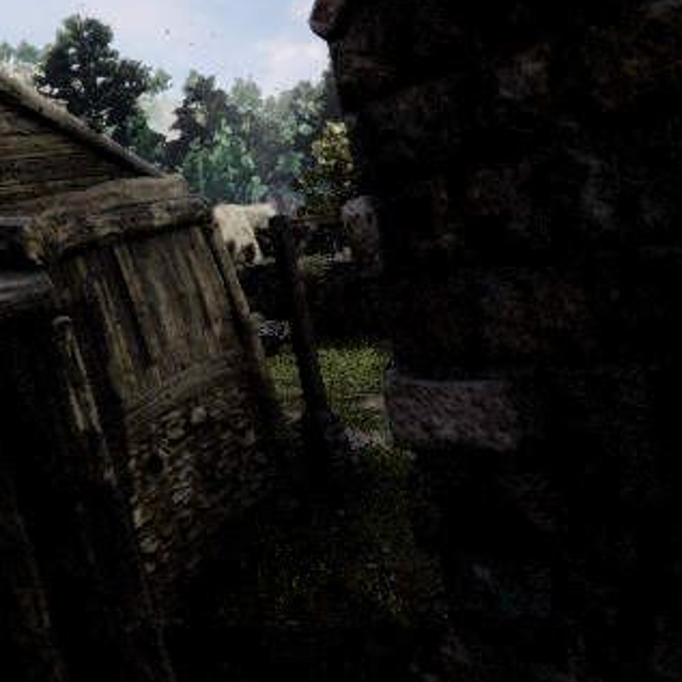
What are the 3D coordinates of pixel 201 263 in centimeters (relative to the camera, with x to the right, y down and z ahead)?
(-217, -121, 1046)

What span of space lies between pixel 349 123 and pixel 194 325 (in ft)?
24.2

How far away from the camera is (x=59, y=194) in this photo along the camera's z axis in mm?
8375

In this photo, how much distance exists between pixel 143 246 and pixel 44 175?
1.77 meters

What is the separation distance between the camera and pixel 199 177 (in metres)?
48.8

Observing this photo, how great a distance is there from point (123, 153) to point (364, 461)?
23.8 feet

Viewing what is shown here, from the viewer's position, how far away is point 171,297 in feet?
32.2

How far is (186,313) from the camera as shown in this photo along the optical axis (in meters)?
10.1

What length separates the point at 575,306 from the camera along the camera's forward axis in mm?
2762

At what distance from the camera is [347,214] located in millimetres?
3267

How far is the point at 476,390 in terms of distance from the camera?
10.2 feet

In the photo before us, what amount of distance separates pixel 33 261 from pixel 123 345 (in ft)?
11.7

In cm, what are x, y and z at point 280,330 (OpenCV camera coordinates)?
(-199, -44, 2246)

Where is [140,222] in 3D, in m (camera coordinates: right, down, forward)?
(-2.83, -1.67, 9.35)

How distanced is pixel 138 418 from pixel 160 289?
5.95 ft

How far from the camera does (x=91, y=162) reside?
8902 millimetres

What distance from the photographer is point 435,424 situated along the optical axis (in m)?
3.29
